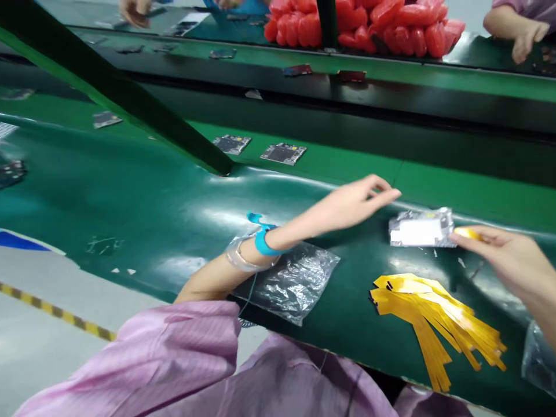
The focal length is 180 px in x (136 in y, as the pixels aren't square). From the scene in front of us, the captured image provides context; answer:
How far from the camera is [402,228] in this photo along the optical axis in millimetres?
236

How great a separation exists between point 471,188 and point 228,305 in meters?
0.486

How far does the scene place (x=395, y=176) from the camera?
0.325 metres

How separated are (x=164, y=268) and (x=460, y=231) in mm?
522

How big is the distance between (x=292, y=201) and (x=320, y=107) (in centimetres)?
37.4

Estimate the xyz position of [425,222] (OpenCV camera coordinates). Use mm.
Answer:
(209, 29, 211)

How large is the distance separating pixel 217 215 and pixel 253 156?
7.86 inches

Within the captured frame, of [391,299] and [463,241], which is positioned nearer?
[463,241]

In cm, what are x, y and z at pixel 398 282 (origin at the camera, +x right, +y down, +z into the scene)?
(18.5, 16.1, 24.6)

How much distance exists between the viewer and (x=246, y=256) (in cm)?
26.9

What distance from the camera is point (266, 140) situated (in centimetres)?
50.6

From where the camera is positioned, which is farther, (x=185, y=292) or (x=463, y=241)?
(x=185, y=292)

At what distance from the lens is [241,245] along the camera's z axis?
282 millimetres

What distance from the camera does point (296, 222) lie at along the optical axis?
23.0 cm

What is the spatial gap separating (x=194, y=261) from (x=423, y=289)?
0.412 metres

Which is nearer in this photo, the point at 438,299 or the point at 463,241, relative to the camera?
the point at 463,241

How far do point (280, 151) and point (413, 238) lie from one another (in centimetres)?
38.9

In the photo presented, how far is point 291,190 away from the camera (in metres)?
0.393

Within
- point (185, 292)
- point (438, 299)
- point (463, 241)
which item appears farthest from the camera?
point (185, 292)

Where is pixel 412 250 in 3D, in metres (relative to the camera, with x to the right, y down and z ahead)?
(0.220, 0.098, 0.254)

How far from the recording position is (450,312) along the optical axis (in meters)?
0.199

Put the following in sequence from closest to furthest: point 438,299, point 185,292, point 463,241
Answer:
point 463,241 < point 438,299 < point 185,292

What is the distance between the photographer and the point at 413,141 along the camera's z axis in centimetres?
33.4
